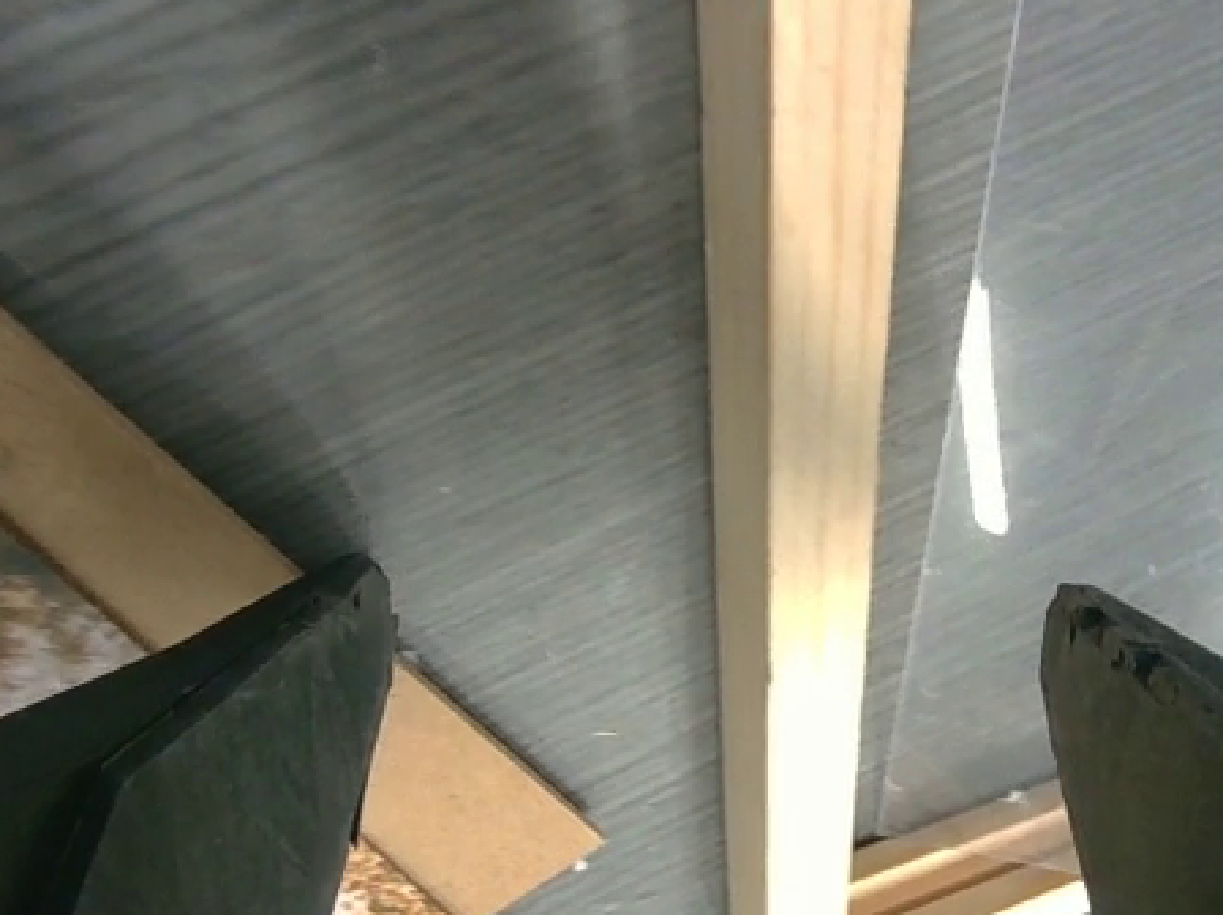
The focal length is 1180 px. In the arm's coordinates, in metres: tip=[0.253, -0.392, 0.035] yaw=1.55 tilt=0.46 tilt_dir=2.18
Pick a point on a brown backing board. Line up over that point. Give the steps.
Brown backing board: at (137, 535)
Spot straight below the gripper: (655, 508)
Gap right in the image ≈ -0.062 m
Gap up in the image ≈ 0.016 m (measured in the arm's xy plane; from this camera angle, the point appears below the landing spot)
Image right, in the arm's axes = (cos(yaw), sin(yaw)) = (cos(1.55), sin(1.55)) = (0.021, 1.000)
Image up, in the arm's axes = (-sin(yaw), cos(yaw)) = (-1.000, 0.021)
Move = gap right × image right + gap up × image up = -0.062 × (0.021, 1.000) + 0.016 × (-1.000, 0.021) = (-0.017, -0.062) m
Target = tip + move = (0.253, -0.392) + (-0.017, -0.062) = (0.236, -0.454) m
Length of the move = √((-0.017)² + (-0.062)²) = 0.064 m
Lined up to begin with (within 0.02 m)? 0.064 ≥ 0.02, so no
